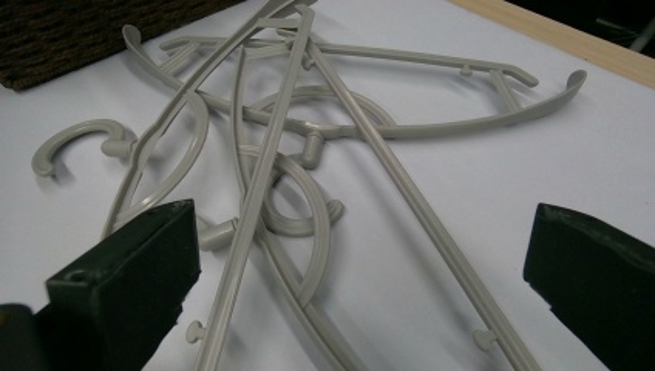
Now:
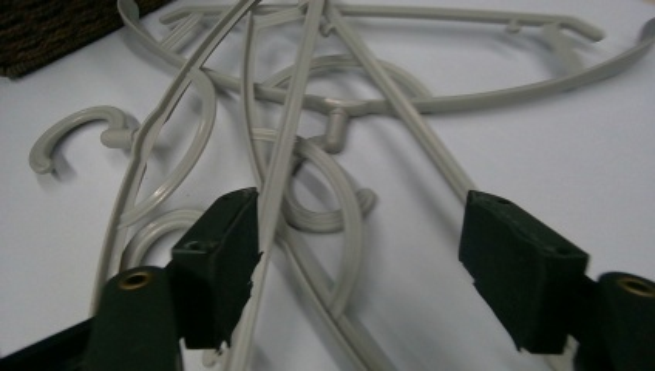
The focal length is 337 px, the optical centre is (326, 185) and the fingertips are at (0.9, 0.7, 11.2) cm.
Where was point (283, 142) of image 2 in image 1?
[265, 157]
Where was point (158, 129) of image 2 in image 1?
[154, 142]
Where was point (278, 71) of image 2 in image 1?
[265, 97]
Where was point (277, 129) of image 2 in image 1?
[260, 146]
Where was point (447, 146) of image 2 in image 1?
[405, 167]
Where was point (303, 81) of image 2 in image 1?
[285, 106]
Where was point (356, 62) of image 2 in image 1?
[332, 93]
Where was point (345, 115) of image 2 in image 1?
[321, 137]
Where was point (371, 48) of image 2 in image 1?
[345, 82]
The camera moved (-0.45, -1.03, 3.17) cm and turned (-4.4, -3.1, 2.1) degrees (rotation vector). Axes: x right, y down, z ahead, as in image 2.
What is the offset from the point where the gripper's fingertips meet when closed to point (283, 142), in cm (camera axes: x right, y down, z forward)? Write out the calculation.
In image 1: (265, 157)
Lens distortion: small
Corrected for the turn = (265, 157) rotated by (4.4, 3.1, -2.1) degrees = (282, 133)
Shift in y = 133 - 142 = -9 px, too small to triangulate
Estimated depth ≈ 20.9 cm
Right of the camera = (x - centre x) * depth / focal length = (283 - 326) * 20.9 / 337 = -2.7 cm
Down from the camera = (y - centre y) * depth / focal length = (142 - 185) * 20.9 / 337 = -2.7 cm
From the fingertips = (right, down, depth) - fingertips = (-2.7, -2.7, 20.9) - (0.9, 0.7, 11.2) = (-3.6, -3.4, 9.7) cm
Would the fingertips close on that exact spot? no
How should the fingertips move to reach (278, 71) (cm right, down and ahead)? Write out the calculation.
In image 1: (265, 97)
Lens distortion: small
Corrected for the turn = (265, 97) rotated by (4.4, 3.1, -2.1) degrees = (279, 72)
Shift in x = 279 - 278 = 1 px, too small to triangulate
Estimated depth ≈ 24.9 cm
Right of the camera = (x - centre x) * depth / focal length = (278 - 326) * 24.9 / 337 = -3.5 cm
Down from the camera = (y - centre y) * depth / focal length = (71 - 185) * 24.9 / 337 = -8.4 cm
From the fingertips = (right, down, depth) - fingertips = (-3.5, -8.4, 24.9) - (0.9, 0.7, 11.2) = (-4.4, -9.1, 13.7) cm
Would the fingertips close on that exact spot? no
